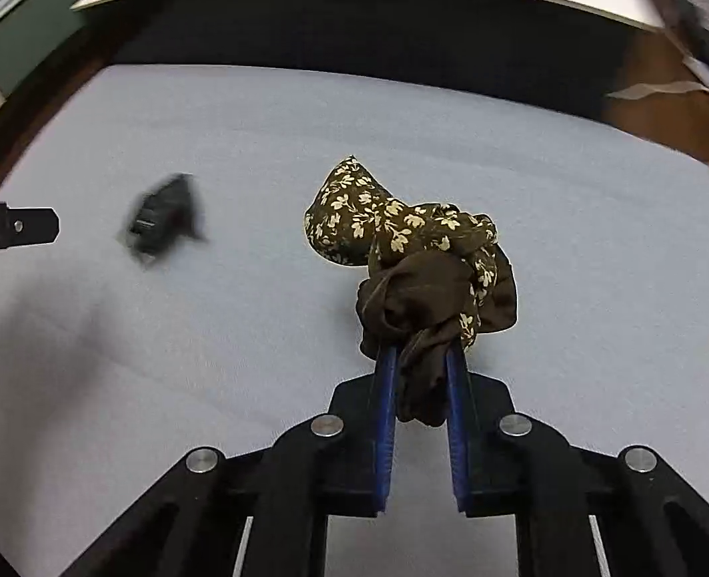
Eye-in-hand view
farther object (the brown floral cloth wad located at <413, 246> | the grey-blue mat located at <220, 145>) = grey-blue mat
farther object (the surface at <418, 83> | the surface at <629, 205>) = surface at <418, 83>
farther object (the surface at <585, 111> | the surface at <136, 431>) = surface at <585, 111>
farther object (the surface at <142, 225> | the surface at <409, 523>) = surface at <142, 225>
